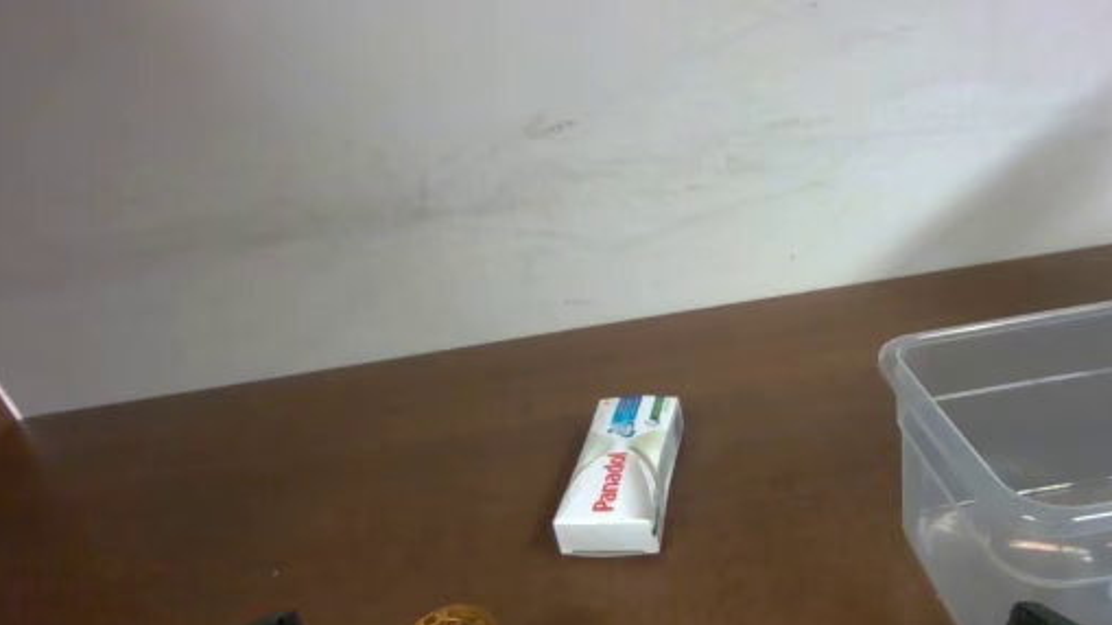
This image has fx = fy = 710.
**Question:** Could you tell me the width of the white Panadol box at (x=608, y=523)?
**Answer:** 5.0 cm

